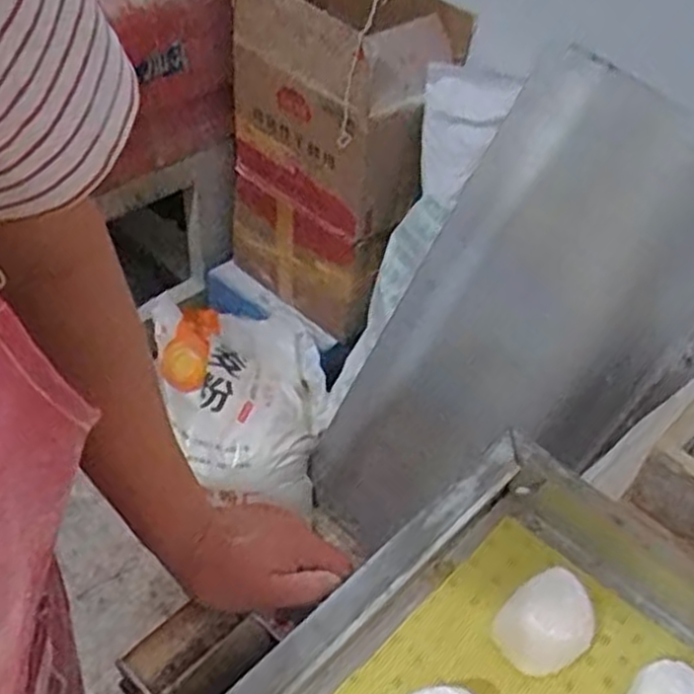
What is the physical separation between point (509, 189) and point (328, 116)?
0.30 meters

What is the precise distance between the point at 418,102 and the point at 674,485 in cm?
78.2

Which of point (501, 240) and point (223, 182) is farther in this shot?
point (223, 182)

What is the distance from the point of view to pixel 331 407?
1464mm

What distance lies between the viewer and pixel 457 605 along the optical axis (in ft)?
1.79

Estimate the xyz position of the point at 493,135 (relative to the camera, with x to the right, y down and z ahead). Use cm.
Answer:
(22.8, -32.9, 122.8)

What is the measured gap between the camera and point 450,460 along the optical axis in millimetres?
1324

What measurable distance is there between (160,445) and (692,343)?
784 millimetres

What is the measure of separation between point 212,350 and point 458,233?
0.50 m

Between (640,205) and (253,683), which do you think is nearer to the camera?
(253,683)

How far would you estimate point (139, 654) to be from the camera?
48.2 centimetres

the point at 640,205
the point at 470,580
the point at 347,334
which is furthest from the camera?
the point at 347,334

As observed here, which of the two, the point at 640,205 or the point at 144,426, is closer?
the point at 144,426

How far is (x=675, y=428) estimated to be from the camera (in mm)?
659

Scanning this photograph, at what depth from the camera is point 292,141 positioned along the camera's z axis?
1.34 meters

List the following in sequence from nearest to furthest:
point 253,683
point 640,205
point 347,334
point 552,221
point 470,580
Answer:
point 253,683 < point 470,580 < point 640,205 < point 552,221 < point 347,334

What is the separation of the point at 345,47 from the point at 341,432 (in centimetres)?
66.9

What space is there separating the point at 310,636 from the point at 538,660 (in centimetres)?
15.0

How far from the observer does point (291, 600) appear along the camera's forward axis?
50.9 centimetres

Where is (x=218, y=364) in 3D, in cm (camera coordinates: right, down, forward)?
(-23.6, 3.3, 145.7)

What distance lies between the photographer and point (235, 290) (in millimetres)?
1636

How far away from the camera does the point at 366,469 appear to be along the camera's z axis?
142.0 centimetres

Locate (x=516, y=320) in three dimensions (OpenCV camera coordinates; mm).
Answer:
(264, -41, 1224)
